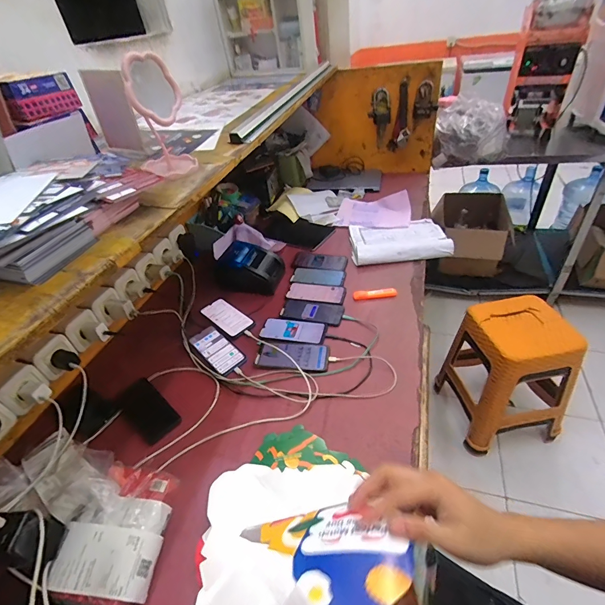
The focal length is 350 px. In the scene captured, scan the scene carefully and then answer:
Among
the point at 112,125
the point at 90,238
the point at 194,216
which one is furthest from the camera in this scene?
the point at 194,216

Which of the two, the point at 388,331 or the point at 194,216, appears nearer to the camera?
the point at 388,331

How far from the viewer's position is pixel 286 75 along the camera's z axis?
1425mm

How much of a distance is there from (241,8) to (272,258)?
1028mm

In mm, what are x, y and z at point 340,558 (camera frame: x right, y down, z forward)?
(30, 202, 278)

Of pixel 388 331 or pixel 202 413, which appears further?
pixel 388 331

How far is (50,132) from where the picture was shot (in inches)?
24.04

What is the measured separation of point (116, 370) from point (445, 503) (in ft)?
2.537

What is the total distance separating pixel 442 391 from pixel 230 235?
1251 millimetres

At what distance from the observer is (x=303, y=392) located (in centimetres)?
74.6

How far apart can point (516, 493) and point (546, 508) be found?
0.109 metres

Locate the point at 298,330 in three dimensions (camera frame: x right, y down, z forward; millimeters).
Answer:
(-9, 71, 901)

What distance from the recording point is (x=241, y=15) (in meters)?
1.356

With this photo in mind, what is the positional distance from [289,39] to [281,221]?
678 mm

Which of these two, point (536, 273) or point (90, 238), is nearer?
point (90, 238)

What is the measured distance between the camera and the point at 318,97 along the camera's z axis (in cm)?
154.2

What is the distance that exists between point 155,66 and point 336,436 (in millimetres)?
718

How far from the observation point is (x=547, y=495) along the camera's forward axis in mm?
1379

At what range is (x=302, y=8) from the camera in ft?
4.086

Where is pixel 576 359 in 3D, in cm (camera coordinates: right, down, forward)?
(93.6, 19.4, 120.5)

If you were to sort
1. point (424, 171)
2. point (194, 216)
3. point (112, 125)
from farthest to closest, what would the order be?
point (424, 171) > point (194, 216) > point (112, 125)

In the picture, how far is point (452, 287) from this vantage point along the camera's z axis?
2134mm

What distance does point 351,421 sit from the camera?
0.697 metres
